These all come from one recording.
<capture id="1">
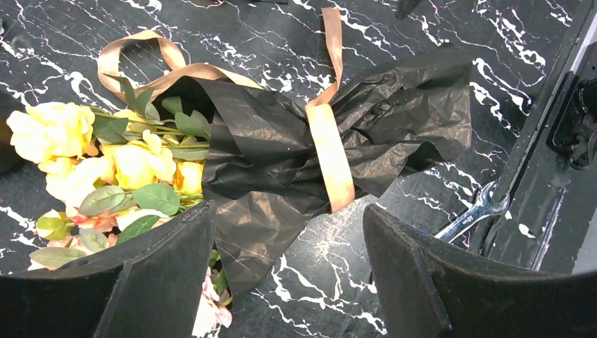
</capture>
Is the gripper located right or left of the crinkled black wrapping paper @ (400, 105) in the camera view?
left
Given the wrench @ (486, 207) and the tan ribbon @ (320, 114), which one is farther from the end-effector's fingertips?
wrench
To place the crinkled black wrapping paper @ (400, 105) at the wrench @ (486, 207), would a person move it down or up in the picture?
down
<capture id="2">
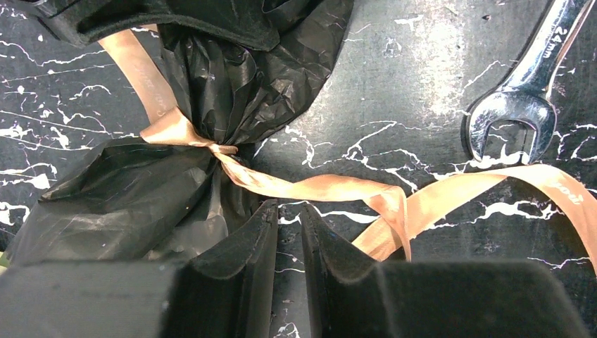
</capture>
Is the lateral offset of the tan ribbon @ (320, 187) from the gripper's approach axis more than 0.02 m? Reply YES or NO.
YES
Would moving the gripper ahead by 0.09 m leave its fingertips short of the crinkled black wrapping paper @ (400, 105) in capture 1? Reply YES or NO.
YES
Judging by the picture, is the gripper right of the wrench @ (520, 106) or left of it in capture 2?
left
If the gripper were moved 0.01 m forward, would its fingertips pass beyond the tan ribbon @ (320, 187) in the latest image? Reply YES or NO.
NO
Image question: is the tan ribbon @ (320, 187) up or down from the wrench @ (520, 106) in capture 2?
down
